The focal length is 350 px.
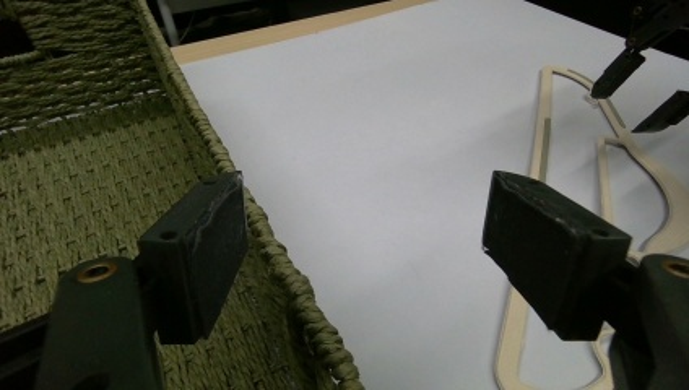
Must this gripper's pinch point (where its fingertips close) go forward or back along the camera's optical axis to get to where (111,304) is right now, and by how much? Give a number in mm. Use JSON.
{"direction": "back", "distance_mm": 49}

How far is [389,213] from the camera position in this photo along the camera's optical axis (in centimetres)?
28.5

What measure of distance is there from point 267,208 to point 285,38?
358mm

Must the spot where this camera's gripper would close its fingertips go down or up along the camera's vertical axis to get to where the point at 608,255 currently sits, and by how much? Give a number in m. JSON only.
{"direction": "down", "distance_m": 0.017}

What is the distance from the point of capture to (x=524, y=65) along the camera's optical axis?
1.511 ft

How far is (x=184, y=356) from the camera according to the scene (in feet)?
0.655

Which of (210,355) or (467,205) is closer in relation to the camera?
(210,355)

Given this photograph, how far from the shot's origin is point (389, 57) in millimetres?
466

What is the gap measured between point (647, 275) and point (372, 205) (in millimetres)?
228

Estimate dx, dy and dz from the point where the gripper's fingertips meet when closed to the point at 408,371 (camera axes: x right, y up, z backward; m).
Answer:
(0.033, -0.107, -0.097)

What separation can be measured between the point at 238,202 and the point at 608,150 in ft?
1.264

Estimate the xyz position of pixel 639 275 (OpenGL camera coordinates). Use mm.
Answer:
(56, -15, -67)

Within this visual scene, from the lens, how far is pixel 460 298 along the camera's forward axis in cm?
23.7

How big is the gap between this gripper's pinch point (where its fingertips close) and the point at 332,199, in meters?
0.186

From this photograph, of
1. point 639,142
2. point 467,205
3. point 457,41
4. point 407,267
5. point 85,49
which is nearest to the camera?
point 407,267

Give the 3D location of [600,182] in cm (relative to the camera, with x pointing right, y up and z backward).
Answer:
(22.9, 1.1, -31.4)

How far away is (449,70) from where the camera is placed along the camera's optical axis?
0.447m

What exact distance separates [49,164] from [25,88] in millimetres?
75

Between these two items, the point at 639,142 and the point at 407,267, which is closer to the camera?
the point at 407,267

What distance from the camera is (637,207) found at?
0.974 ft

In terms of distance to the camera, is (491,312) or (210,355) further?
(491,312)

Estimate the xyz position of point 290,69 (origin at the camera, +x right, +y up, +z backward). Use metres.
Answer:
(-0.068, 0.158, -0.440)

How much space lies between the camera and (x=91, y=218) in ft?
0.866

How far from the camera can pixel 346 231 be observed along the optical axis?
0.272 metres

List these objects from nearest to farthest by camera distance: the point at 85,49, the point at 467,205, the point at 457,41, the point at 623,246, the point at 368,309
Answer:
the point at 623,246 → the point at 368,309 → the point at 467,205 → the point at 85,49 → the point at 457,41

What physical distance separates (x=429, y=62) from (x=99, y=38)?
363 millimetres

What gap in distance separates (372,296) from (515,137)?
0.234 metres
